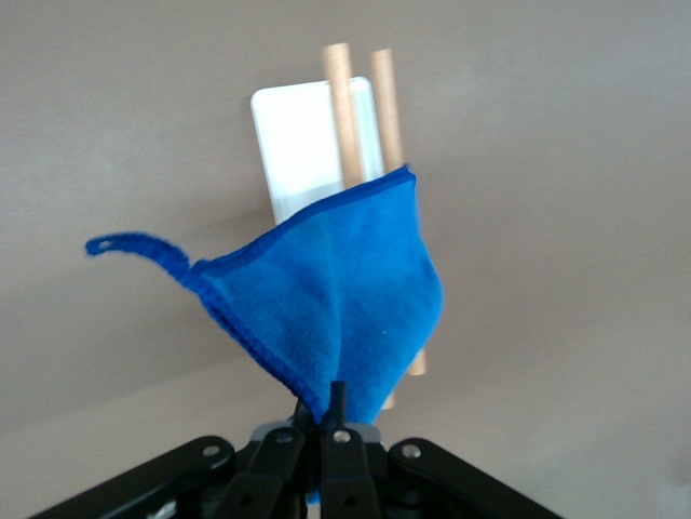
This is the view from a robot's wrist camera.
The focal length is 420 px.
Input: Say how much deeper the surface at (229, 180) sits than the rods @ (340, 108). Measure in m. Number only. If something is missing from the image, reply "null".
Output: 0.118
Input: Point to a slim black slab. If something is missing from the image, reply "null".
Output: null
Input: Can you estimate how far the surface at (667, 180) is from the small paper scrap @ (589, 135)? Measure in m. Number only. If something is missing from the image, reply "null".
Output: null
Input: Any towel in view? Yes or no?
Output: yes
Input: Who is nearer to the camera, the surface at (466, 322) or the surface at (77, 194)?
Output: surface at (77, 194)
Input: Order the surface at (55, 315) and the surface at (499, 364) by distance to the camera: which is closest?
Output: surface at (55, 315)
